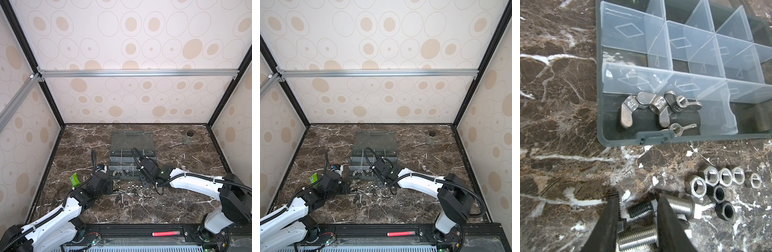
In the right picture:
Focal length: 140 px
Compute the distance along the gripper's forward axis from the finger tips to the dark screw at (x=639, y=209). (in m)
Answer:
0.037 m forward.
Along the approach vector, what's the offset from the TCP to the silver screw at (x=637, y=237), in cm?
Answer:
1.8 cm along the approach axis.
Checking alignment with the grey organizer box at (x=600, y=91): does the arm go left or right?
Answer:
Left, no doubt.
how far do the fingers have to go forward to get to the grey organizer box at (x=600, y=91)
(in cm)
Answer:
Estimated 6.8 cm.
